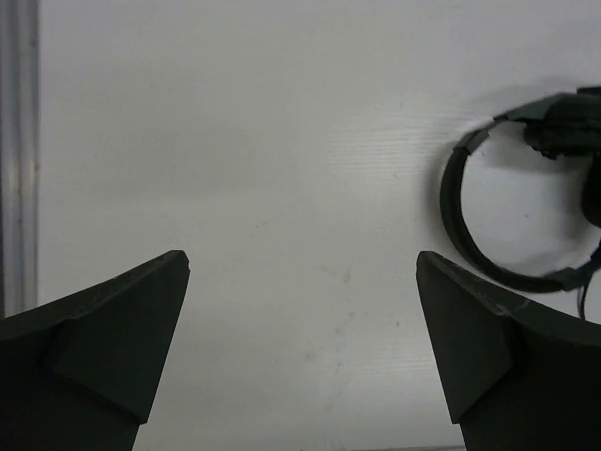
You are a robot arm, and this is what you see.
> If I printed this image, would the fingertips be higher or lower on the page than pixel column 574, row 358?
In the image, the fingertips appear higher than pixel column 574, row 358.
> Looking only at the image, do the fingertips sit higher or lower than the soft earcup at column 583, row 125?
The fingertips are lower in the image.
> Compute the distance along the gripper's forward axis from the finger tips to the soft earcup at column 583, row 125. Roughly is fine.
About 18 centimeters along the axis.
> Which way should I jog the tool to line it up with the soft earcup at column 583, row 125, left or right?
Right, as far as I can tell.
